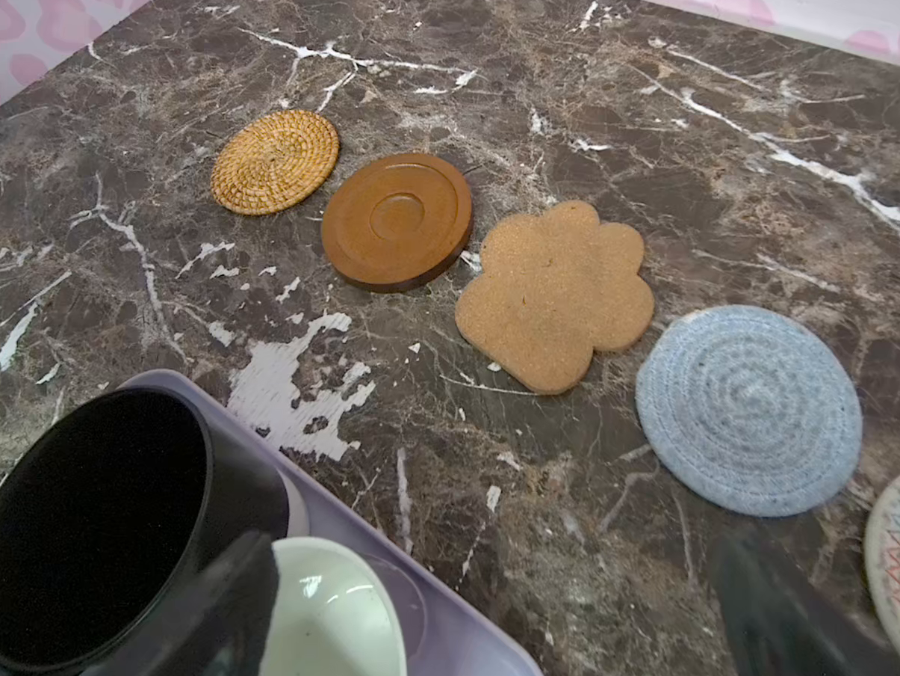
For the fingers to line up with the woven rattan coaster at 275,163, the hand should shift 171 mm to the left.
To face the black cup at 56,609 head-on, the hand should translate 165 mm to the left and 107 mm down.
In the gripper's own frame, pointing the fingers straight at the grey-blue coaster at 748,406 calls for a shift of 137 mm to the right and 91 mm down.
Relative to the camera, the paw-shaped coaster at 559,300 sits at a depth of 309 mm.
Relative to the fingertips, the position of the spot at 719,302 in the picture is higher.
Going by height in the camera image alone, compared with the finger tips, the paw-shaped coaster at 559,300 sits higher.
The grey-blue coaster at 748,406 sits 263 mm from the camera.
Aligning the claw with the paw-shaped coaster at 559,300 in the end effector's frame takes 45 mm to the right and 67 mm down.
